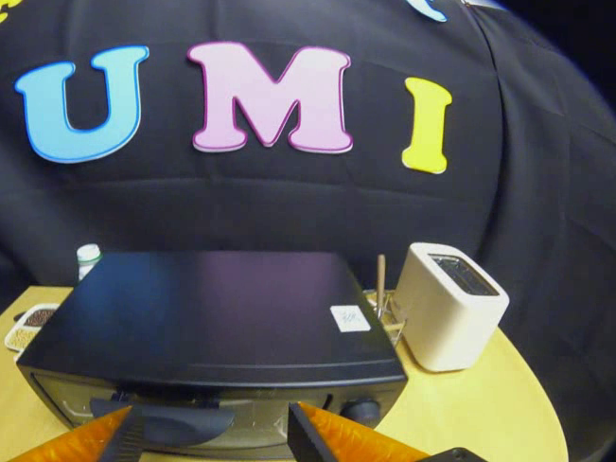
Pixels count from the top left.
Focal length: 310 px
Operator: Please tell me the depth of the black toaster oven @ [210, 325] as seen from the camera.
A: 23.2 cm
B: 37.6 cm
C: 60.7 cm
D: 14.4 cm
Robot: A
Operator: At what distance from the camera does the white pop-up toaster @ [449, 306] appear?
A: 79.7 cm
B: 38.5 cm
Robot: B
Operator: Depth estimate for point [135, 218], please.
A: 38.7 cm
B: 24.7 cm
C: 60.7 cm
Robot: C
